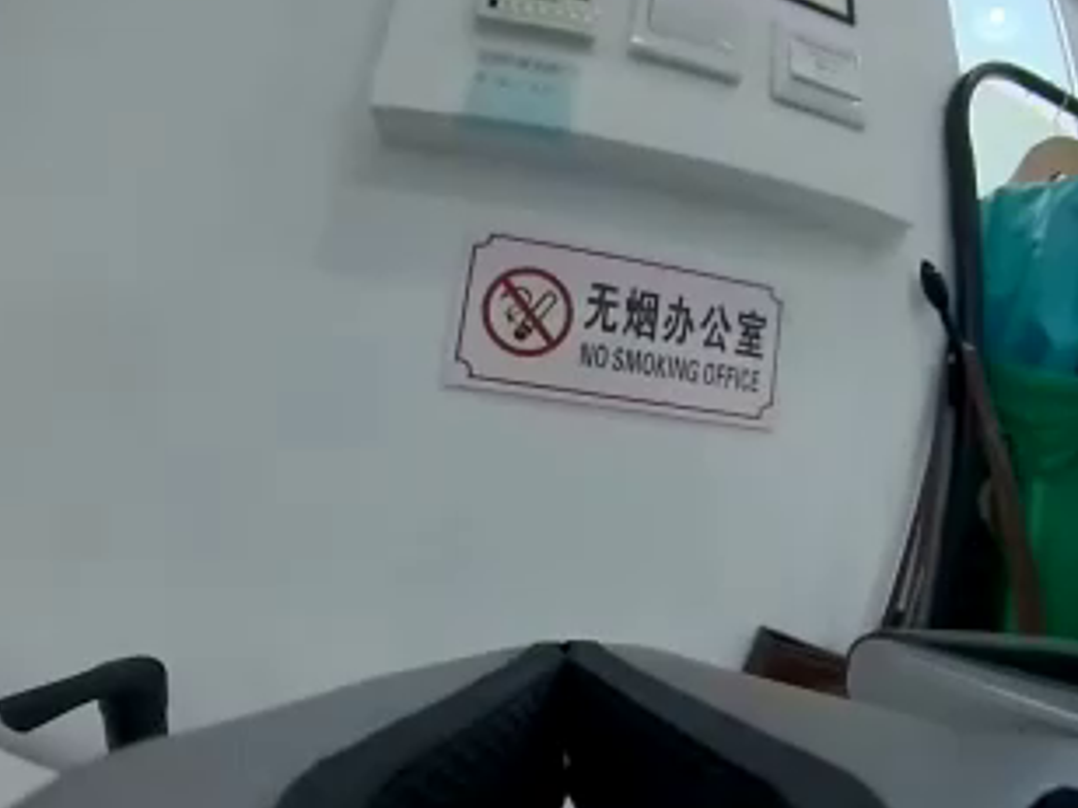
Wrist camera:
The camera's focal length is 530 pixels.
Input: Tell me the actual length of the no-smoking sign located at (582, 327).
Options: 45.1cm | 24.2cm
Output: 24.2cm
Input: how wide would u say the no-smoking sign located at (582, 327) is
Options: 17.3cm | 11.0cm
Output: 11.0cm
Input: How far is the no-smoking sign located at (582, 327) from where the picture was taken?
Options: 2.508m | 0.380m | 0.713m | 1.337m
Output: 0.380m
